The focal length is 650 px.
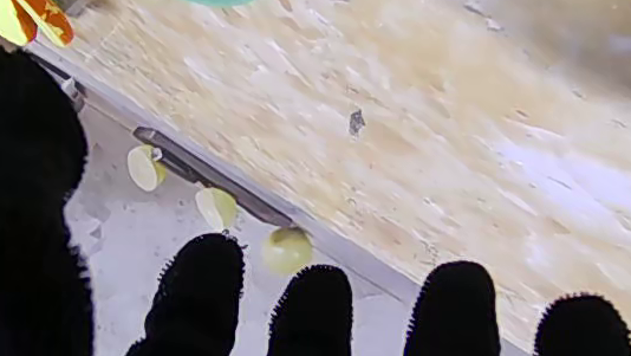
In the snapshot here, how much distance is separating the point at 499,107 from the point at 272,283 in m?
0.38

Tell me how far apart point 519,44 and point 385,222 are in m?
0.23

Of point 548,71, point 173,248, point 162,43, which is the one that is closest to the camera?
point 548,71

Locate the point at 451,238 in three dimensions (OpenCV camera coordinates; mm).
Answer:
(74, 34, 373)

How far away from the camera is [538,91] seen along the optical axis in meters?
0.21

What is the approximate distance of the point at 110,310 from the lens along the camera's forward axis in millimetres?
580

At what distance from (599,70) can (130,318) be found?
48.7cm

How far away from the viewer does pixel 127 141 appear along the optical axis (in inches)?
24.22

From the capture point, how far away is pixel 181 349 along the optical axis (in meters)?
0.12

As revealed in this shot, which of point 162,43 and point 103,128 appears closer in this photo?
point 162,43

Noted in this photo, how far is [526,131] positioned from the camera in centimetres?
23.5

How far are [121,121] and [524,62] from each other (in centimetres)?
48.1

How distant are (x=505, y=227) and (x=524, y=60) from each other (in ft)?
0.43

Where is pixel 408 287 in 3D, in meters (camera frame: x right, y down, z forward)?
(0.073, 0.090, 0.538)

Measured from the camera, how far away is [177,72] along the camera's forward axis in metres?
0.42

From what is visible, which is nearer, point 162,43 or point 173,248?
point 162,43

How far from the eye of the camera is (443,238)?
38.1 centimetres

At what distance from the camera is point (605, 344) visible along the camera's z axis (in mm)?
129

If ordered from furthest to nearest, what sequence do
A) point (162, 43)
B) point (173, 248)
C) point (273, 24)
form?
point (173, 248) > point (162, 43) > point (273, 24)

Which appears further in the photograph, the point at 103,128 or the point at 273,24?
the point at 103,128

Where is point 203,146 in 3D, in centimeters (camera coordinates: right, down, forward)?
(-9.8, -2.7, 55.3)

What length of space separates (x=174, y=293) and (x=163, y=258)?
1.554ft

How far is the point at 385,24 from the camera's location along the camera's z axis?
0.23 meters
